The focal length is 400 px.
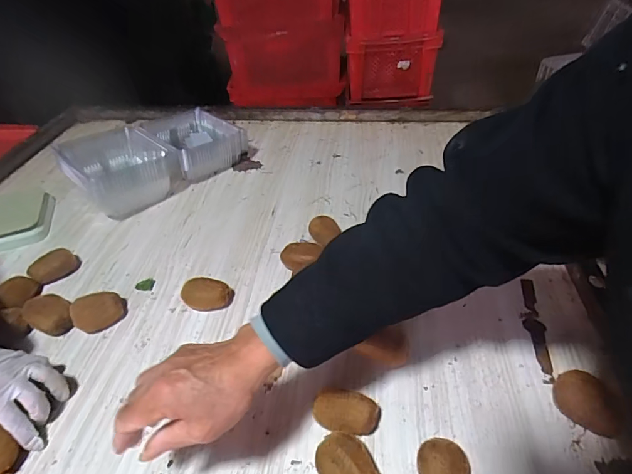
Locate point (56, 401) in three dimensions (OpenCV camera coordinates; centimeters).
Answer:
(-32.3, 20.4, 49.5)

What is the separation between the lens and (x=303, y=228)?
72.4 centimetres

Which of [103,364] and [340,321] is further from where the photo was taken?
[103,364]

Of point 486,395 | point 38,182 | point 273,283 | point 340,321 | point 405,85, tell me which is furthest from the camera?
point 405,85

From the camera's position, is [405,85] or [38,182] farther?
[405,85]

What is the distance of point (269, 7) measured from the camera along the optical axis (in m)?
1.408

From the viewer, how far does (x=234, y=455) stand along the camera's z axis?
451 millimetres

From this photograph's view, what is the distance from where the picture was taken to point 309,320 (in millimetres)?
348

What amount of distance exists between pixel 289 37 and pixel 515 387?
1.496 m

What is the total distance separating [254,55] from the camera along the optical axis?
1.662 meters

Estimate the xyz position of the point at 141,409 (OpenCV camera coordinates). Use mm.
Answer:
(-144, 142, 328)

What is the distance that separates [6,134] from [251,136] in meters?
1.010

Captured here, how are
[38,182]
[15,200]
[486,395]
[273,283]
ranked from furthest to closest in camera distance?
[38,182] > [15,200] > [273,283] > [486,395]

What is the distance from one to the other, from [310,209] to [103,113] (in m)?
0.706

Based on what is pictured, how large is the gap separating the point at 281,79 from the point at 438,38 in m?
0.682

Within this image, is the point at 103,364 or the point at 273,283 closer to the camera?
the point at 103,364

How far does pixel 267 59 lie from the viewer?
5.520ft

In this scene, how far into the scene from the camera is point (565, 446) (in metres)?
0.437

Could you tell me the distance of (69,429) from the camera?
47.8 centimetres

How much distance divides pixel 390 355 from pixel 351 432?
0.107 meters

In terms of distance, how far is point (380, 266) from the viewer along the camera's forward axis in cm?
34.6

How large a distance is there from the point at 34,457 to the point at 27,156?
2.329 feet

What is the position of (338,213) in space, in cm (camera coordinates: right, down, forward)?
(4.3, -4.4, 74.8)
